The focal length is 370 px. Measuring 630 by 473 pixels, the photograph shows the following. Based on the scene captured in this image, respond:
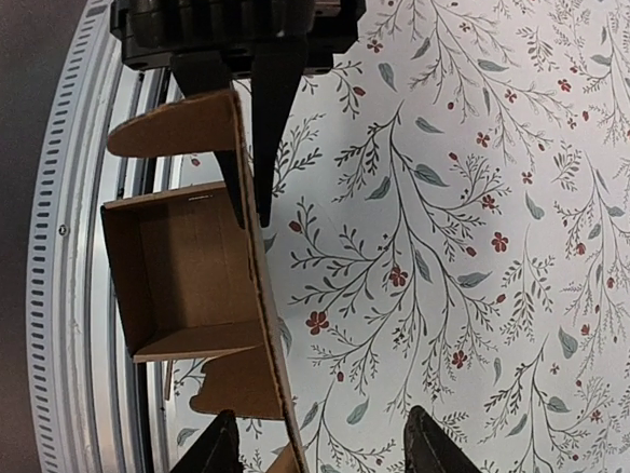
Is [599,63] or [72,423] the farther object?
[599,63]

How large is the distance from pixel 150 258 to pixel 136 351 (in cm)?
7.4

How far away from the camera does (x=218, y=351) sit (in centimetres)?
22.1

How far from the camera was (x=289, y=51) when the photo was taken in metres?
0.121

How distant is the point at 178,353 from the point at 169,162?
0.170 metres

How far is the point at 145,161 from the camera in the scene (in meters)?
0.309

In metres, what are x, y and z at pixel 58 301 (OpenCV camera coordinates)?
(-0.245, 0.062, 0.290)

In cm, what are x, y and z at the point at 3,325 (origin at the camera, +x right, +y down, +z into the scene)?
(-33.4, 9.5, 28.9)

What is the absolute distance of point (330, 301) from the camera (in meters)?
0.288

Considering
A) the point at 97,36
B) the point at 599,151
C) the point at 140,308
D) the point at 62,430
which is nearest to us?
the point at 140,308

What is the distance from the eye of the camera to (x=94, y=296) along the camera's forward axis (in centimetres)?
29.2

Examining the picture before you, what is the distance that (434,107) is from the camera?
0.305 m

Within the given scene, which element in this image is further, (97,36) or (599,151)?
(97,36)

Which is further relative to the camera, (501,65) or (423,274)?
(501,65)

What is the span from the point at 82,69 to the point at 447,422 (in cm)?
50.3

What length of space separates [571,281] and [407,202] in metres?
0.177

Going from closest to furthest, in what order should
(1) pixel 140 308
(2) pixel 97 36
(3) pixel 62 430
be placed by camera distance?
1. (1) pixel 140 308
2. (3) pixel 62 430
3. (2) pixel 97 36

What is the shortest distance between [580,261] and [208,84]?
0.342m

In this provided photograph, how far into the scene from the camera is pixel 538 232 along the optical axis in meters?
0.290

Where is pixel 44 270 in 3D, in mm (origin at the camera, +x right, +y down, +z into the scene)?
(-266, 33, 294)

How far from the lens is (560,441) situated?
0.869ft

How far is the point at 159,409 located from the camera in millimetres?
290

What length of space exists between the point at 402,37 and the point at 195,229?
261 mm
